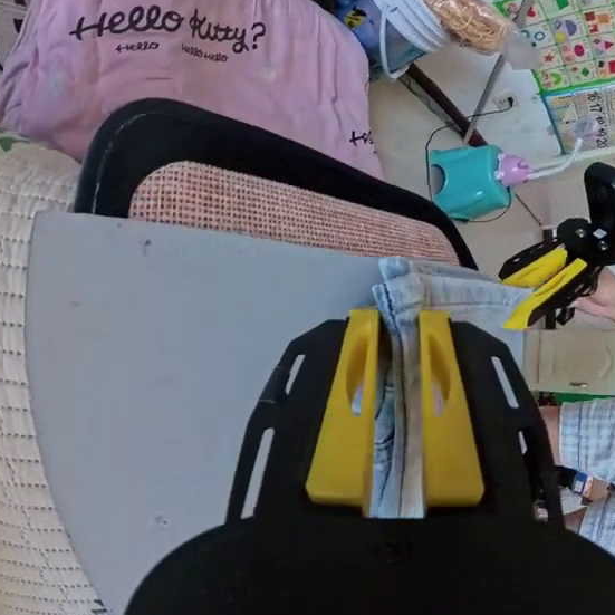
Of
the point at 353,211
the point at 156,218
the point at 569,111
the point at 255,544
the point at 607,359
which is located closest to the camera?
the point at 255,544

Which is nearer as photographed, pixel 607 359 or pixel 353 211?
pixel 353 211

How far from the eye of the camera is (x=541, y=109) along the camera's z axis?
1.029m

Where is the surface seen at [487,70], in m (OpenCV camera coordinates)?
(0.678, -1.020, 0.937)

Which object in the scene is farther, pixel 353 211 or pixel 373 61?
pixel 373 61

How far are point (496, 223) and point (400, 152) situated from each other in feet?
3.291

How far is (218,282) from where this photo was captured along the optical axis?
7.31 inches

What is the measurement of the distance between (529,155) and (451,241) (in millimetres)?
1725

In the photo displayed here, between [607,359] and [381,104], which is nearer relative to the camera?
[381,104]

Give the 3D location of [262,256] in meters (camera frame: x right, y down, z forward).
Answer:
(-0.029, -0.031, 0.197)

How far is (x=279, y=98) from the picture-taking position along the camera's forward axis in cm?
58.9

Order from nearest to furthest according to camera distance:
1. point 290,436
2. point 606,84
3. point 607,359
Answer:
point 290,436 < point 606,84 < point 607,359

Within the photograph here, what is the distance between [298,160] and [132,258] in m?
0.158

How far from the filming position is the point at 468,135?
1355mm

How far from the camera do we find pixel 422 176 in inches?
48.21

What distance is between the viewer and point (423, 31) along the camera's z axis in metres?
0.576

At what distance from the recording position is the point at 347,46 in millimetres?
627

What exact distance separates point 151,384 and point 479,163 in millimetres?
1360

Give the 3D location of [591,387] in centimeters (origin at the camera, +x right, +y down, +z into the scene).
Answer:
(186.8, 58.1, 147.6)

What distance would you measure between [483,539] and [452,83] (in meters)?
1.576

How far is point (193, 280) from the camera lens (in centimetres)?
17.9

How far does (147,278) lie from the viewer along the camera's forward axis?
0.546 feet

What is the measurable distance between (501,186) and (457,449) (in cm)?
139.0
